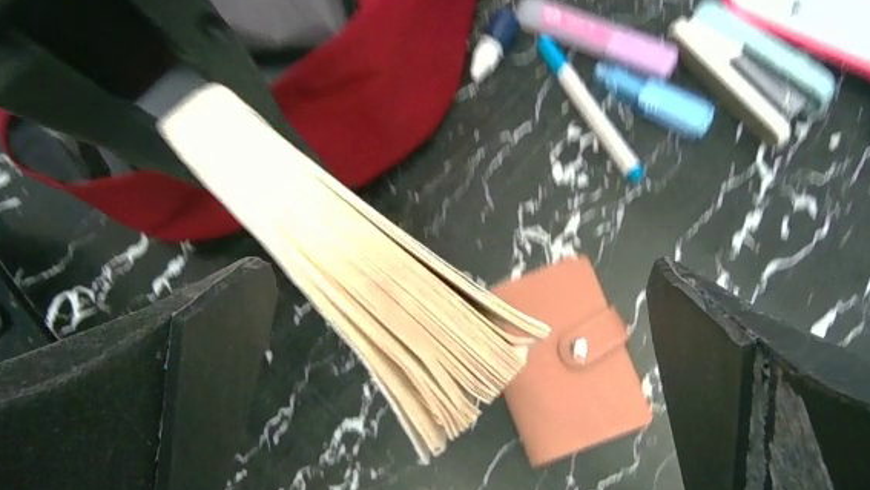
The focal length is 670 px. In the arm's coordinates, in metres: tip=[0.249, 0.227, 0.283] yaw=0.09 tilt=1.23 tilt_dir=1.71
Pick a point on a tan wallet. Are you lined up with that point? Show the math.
Tan wallet: at (576, 400)
Where the gripper would land if it went straight down: (495, 316)
Error right in the picture ≈ 0.017 m
Error up in the picture ≈ -0.015 m
Picture right, in the arm's axes = (cos(yaw), sin(yaw)) = (cos(0.09), sin(0.09)) = (0.996, 0.090)
Picture up, in the arm's axes = (-sin(yaw), cos(yaw)) = (-0.090, 0.996)
Move = error right × picture right + error up × picture up = 0.017 × (0.996, 0.090) + (-0.015) × (-0.090, 0.996) = (0.018, -0.013) m
Goal = tip + move = (0.249, 0.227) + (0.018, -0.013) = (0.267, 0.214) m
Length of the move = √(0.018² + (-0.013)²) = 0.022 m
Lined up (within 0.02 m)? 0.022 ≥ 0.02, so no
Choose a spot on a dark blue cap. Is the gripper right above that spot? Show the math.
Dark blue cap: at (504, 26)
Where the gripper would land if it went straight down: (495, 316)
Error right in the picture ≈ -0.019 m
Error up in the picture ≈ 0.236 m
Picture right, in the arm's axes = (cos(yaw), sin(yaw)) = (cos(0.09), sin(0.09)) = (0.996, 0.090)
Picture up, in the arm's axes = (-sin(yaw), cos(yaw)) = (-0.090, 0.996)
Move = error right × picture right + error up × picture up = -0.019 × (0.996, 0.090) + 0.236 × (-0.090, 0.996) = (-0.040, 0.233) m
Goal = tip + move = (0.249, 0.227) + (-0.040, 0.233) = (0.209, 0.460) m
Length of the move = √((-0.040)² + 0.233²) = 0.236 m
Lined up (within 0.02 m)? 0.236 ≥ 0.02, so no
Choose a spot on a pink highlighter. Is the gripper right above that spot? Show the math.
Pink highlighter: at (599, 36)
Where the gripper would land if it went straight down: (495, 316)
Error right in the picture ≈ 0.046 m
Error up in the picture ≈ 0.222 m
Picture right, in the arm's axes = (cos(yaw), sin(yaw)) = (cos(0.09), sin(0.09)) = (0.996, 0.090)
Picture up, in the arm's axes = (-sin(yaw), cos(yaw)) = (-0.090, 0.996)
Move = error right × picture right + error up × picture up = 0.046 × (0.996, 0.090) + 0.222 × (-0.090, 0.996) = (0.026, 0.225) m
Goal = tip + move = (0.249, 0.227) + (0.026, 0.225) = (0.275, 0.452) m
Length of the move = √(0.026² + 0.225²) = 0.226 m
Lined up (within 0.02 m)? 0.226 ≥ 0.02, so no
